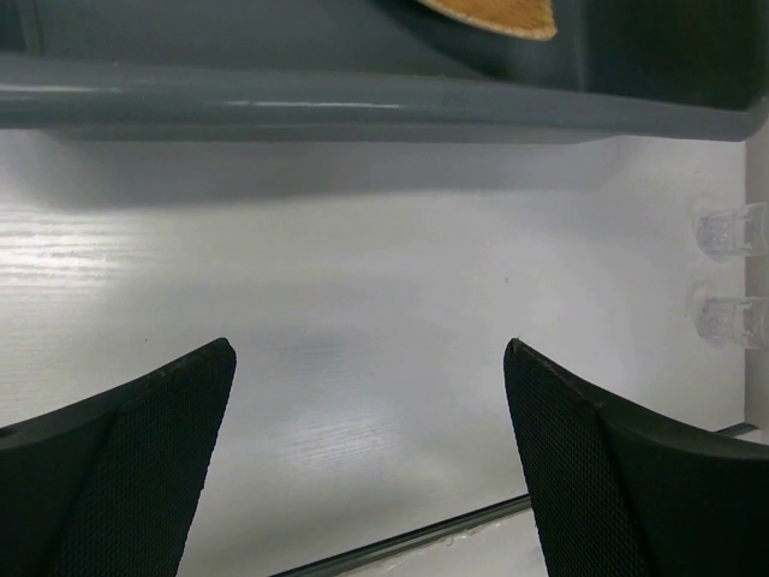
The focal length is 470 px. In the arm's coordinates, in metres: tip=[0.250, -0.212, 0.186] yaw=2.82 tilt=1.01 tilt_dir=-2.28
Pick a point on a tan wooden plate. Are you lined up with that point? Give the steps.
Tan wooden plate: pixel (524, 18)
Where the gripper would land if lowered straight down: (237, 323)
Error right in the picture: about 0.183 m
Error up in the picture: about 0.217 m
Picture right, in the arm's axes = (cos(yaw), sin(yaw)) = (cos(2.82), sin(2.82)) = (-0.949, 0.316)
Picture up, in the arm's axes = (-sin(yaw), cos(yaw)) = (-0.316, -0.949)
Move = error right * picture right + error up * picture up = 0.183 * (-0.949, 0.316) + 0.217 * (-0.316, -0.949) = (-0.242, -0.148) m
Target = tip + move = (0.250, -0.212) + (-0.242, -0.148) = (0.008, -0.360) m
Length of the move = sqrt((-0.242)^2 + (-0.148)^2) = 0.284 m
Lined up (within 0.02 m)? 0.284 >= 0.02, so no
